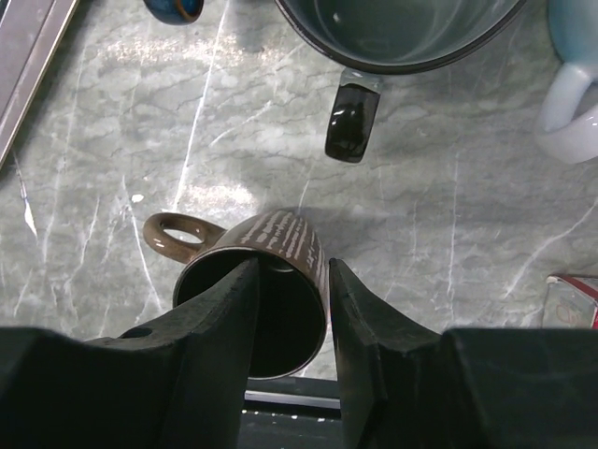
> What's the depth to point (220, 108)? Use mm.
approximately 215 millimeters
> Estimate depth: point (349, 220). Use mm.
approximately 227 millimeters
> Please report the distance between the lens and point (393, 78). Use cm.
approximately 19.7 centimeters
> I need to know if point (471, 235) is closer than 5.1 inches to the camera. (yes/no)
no
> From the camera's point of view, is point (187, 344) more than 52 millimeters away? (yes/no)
yes
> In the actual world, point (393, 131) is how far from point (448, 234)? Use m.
approximately 0.070 meters
